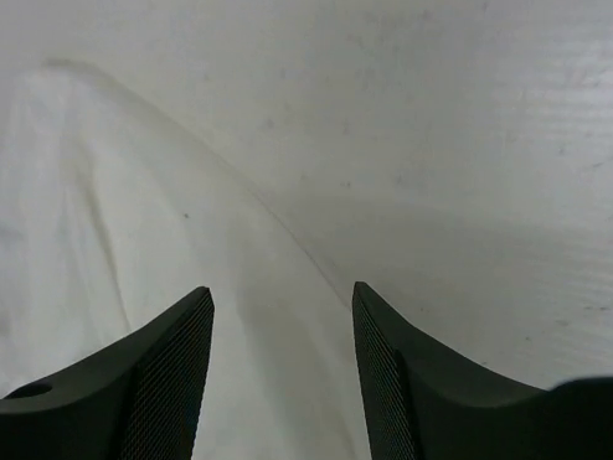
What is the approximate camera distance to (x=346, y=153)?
18.8cm

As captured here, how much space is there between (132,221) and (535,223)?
17.7cm

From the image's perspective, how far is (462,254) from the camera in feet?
0.57

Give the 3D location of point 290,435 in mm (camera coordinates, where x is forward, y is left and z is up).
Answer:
(207, 7, -88)

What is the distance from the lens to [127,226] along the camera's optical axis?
239 mm

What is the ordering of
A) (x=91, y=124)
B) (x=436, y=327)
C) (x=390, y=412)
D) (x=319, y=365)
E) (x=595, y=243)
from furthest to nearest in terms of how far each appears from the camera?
(x=91, y=124) → (x=319, y=365) → (x=436, y=327) → (x=595, y=243) → (x=390, y=412)

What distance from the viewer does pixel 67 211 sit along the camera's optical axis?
0.26 m

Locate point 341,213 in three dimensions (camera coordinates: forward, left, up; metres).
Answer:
(0.191, -0.014, 0.006)

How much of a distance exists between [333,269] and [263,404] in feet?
0.23

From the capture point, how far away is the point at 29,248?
0.894 feet

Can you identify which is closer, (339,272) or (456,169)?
(456,169)

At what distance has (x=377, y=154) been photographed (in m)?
0.18

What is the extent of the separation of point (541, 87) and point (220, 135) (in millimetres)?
126

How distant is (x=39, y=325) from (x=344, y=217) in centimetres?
19.5

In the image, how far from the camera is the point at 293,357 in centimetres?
20.4

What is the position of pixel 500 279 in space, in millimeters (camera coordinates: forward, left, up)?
(168, -66, -17)

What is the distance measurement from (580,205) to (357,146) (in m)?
0.08

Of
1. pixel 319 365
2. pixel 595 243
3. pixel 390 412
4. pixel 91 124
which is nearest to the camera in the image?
pixel 390 412

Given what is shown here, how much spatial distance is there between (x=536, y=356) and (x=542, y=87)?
3.51 inches

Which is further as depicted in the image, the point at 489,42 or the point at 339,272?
the point at 339,272

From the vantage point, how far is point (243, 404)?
216 millimetres

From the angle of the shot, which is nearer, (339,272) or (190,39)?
(339,272)

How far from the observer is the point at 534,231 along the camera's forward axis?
16.2cm
